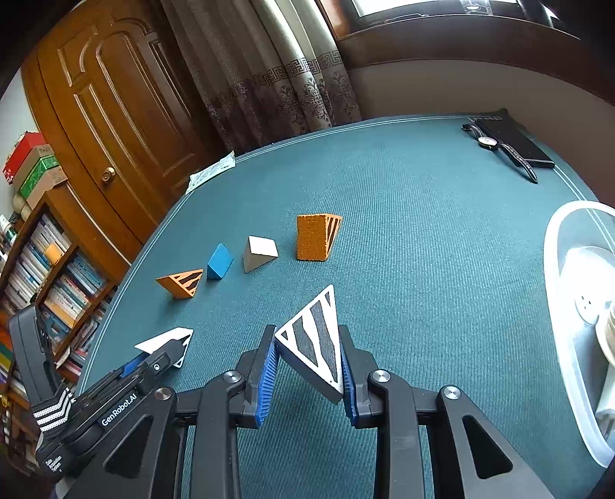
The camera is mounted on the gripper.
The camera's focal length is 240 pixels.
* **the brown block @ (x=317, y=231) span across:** 0.035 metres
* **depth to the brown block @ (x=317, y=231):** 0.206 metres
